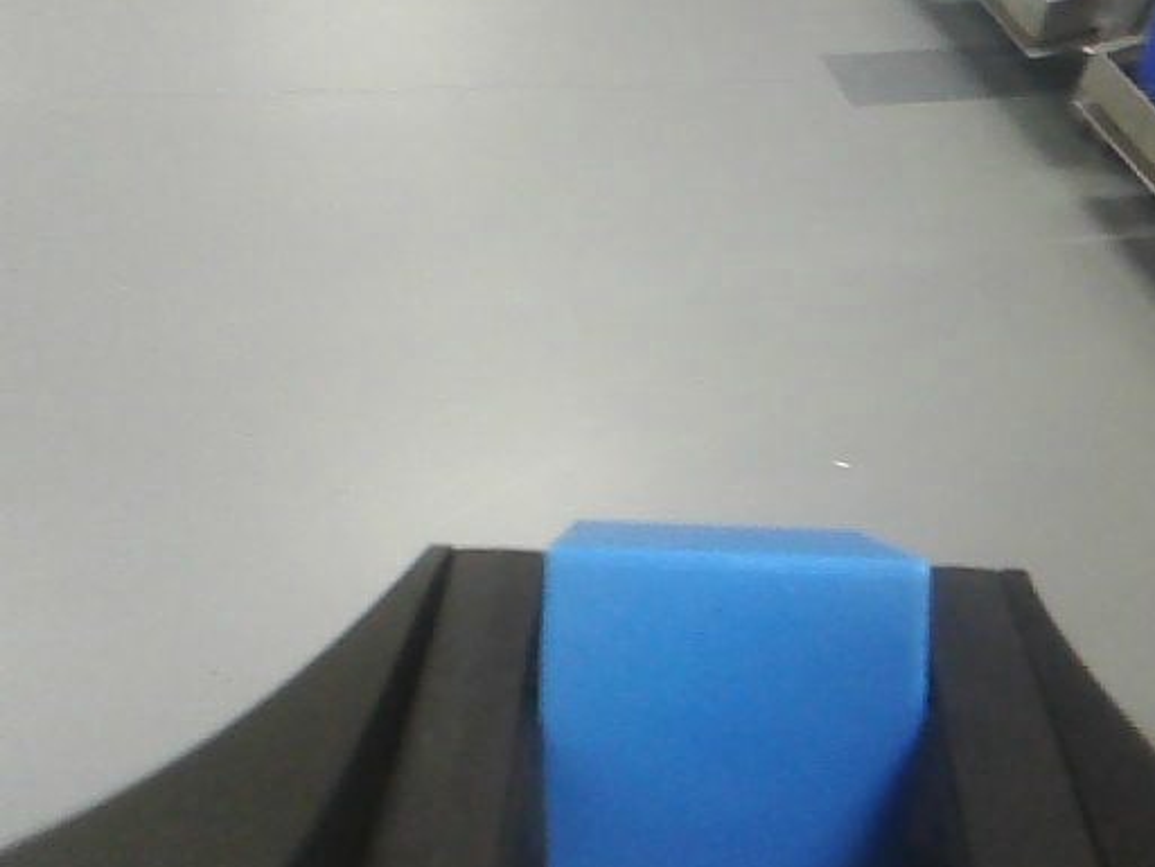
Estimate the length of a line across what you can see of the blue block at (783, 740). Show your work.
Physical span ~ 3.8 cm
Opposite edges: (545, 733), (915, 745)
Span in pixels = sqrt((915 - 545)**2 + (745 - 733)**2) = 370 px
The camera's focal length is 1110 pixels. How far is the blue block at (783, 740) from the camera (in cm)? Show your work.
Distance from the camera = focal length * physical span / span in pixels = 1110 * 3.8 / 370 = 11.4 cm
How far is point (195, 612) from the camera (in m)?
1.084
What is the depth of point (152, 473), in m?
1.161
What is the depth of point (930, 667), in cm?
11.5
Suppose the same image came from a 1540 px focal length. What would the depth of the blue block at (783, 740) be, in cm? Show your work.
Distance from the camera = focal length * physical span / span in pixels = 1540 * 3.8 / 370 = 15.8 cm
